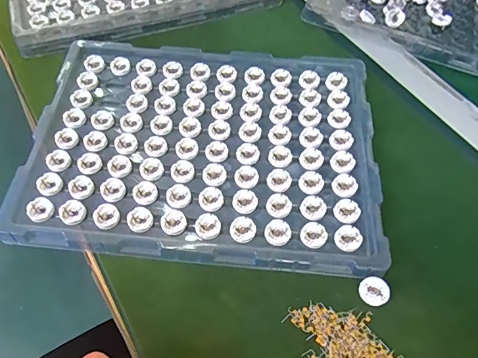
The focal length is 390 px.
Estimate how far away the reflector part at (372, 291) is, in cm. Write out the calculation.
Opposite edges: (357, 291), (390, 291)
True size: about 2.8 cm
Size in the image = 390 - 357 = 33 px
Distance = focal length * true size / size in the image = 390 * 2.8 / 33 = 33.1 cm
